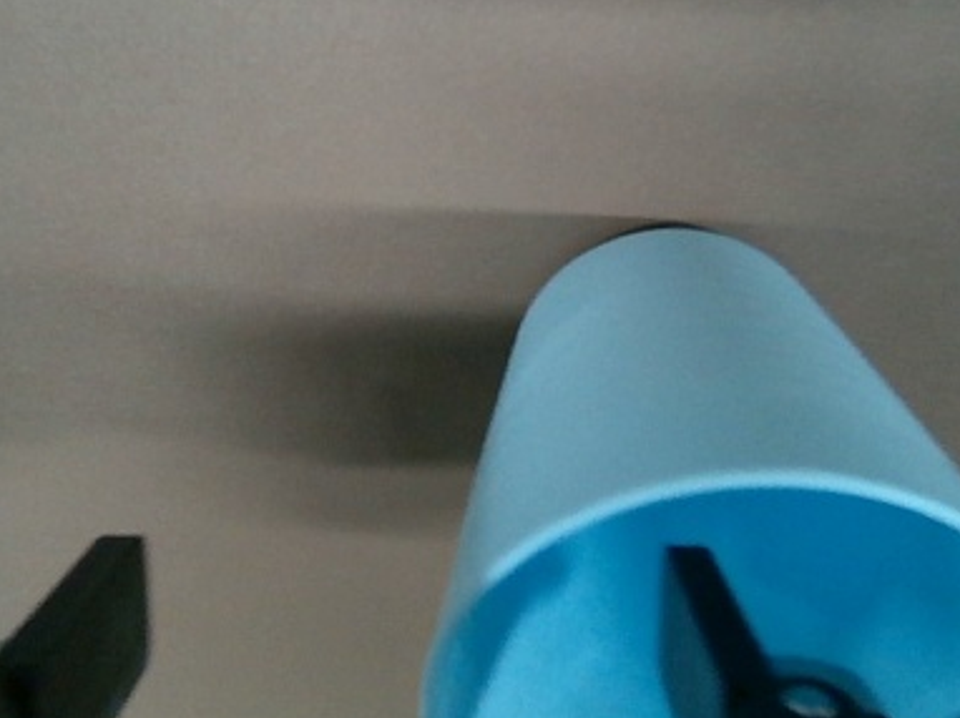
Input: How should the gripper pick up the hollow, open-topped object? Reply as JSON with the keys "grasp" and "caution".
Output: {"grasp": "Put one finger inside the opening and one outside, then close on the wall", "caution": "Squeeze gently so the wall doesn't bend and the object doesn't tip over"}
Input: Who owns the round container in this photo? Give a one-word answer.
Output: Unknown
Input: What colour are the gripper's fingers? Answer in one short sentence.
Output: The gripper's fingers are black.
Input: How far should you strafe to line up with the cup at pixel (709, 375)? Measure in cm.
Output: right: 4.2
